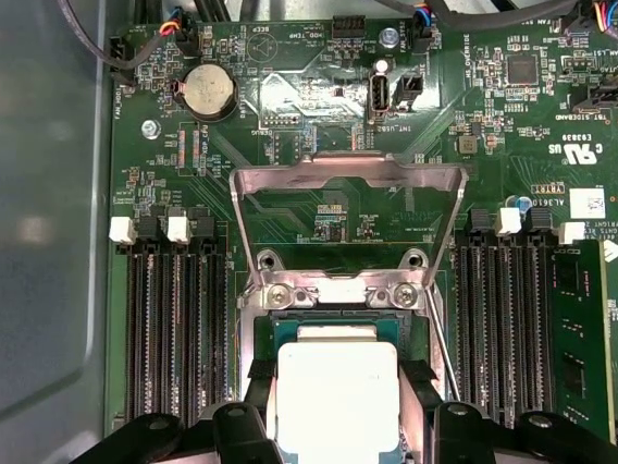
[request] Compute the depth of the sticker seen at column 586, row 202 in camera coordinates. Answer in cm. Leave out the unit.
[reply] 16.3
[request] For a 3 centimeters opening, is the sticker seen at column 586, row 202 narrow enough? (Y/N)
[reply] Y
